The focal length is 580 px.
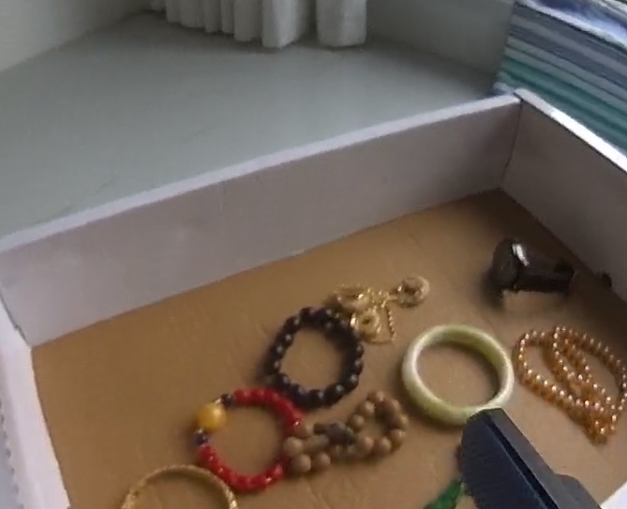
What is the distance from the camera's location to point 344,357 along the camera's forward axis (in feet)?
1.257

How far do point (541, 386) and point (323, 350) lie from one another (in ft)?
0.505

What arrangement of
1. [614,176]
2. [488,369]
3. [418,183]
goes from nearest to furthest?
[488,369], [614,176], [418,183]

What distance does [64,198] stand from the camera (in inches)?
20.24

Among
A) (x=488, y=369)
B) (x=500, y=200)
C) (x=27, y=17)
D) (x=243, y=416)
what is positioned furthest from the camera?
(x=27, y=17)

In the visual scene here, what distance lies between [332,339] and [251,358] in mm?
57

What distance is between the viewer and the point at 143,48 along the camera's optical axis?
77.7 centimetres

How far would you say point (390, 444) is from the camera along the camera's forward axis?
0.328 meters

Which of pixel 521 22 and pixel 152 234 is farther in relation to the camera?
pixel 521 22

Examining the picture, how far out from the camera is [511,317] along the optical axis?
0.417 meters

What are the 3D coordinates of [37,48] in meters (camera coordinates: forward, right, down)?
(0.765, -0.411, -0.317)

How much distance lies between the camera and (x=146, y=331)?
0.390 m

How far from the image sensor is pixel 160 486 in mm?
305

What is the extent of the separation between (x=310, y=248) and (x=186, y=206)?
4.97 inches

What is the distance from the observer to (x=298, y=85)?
689 millimetres

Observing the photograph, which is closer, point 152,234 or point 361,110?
point 152,234

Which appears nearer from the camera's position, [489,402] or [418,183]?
[489,402]

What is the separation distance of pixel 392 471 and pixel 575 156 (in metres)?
0.295

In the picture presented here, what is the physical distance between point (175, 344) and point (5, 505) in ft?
0.645

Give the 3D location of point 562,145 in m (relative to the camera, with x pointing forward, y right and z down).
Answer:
(0.451, 0.213, -0.089)

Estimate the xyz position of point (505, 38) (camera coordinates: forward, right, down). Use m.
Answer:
(0.685, 0.257, -0.273)

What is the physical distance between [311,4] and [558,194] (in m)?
0.465

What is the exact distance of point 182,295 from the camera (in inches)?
16.40
